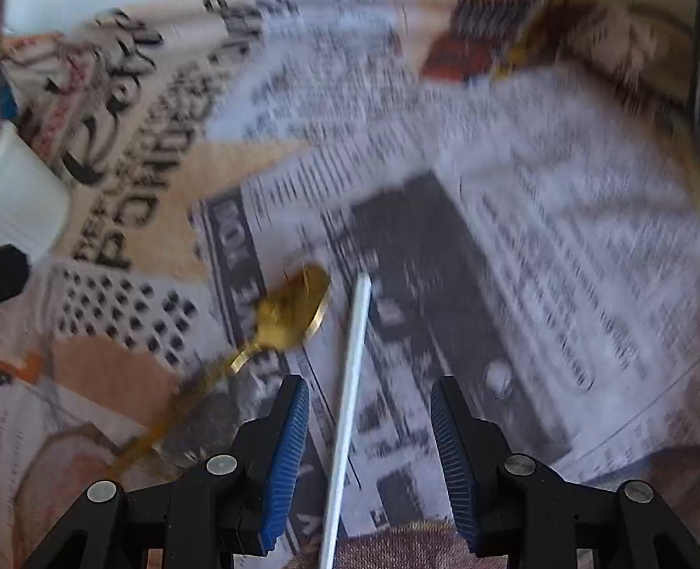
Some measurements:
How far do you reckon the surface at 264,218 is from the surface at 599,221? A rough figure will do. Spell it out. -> Nineteen centimetres
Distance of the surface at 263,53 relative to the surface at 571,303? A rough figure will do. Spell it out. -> Thirty-one centimetres
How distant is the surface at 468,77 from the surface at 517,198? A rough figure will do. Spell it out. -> Eleven centimetres
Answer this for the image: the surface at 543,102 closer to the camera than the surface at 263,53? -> Yep
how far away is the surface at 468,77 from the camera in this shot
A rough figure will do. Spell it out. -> Twenty-six centimetres
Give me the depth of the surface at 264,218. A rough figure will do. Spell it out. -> Twenty-three centimetres
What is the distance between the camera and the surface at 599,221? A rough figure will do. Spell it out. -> Twenty centimetres
